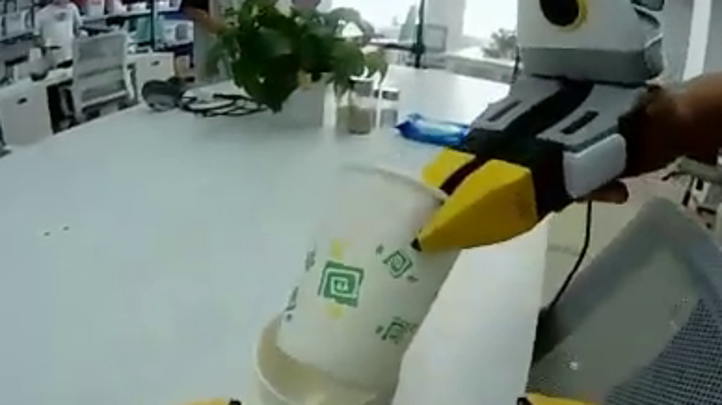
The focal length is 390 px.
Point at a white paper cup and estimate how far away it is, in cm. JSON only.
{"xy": [361, 298], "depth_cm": 14.9}
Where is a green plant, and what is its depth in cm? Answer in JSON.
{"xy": [276, 51], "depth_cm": 71.3}
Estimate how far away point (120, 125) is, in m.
0.886
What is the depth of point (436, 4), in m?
5.105
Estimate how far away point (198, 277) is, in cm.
39.2
